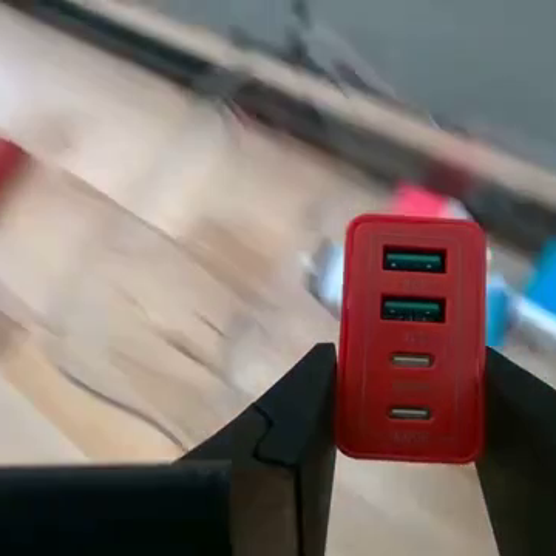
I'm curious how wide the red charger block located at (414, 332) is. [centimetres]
3 centimetres

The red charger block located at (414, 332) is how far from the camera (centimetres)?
9 centimetres

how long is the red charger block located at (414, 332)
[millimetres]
45 millimetres

